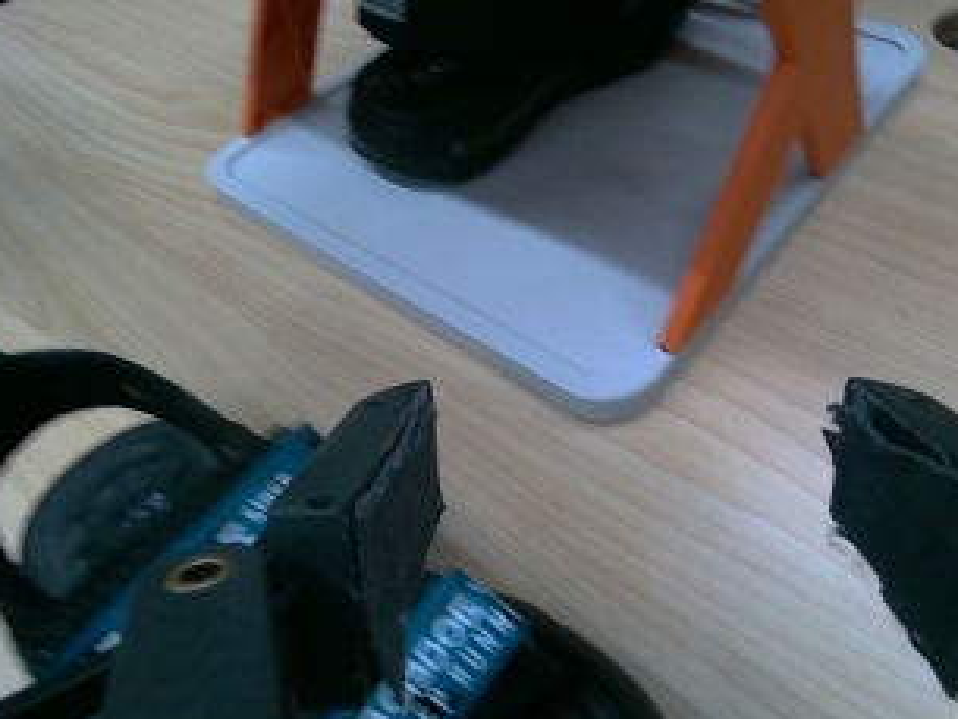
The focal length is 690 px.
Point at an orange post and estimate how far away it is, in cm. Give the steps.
Position in the image: (290, 61)
Endpoints: (249, 63), (311, 70)
Size in pixels = √((311 - 249)² + (70 - 63)²) = 62 px
Actual size ≈ 2.9 cm
Distance from the camera = focal length · actual size / size in pixels = 690 · 2.9 / 62 = 32.3 cm
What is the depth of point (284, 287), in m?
0.275
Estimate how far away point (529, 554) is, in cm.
20.0
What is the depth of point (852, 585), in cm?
18.7
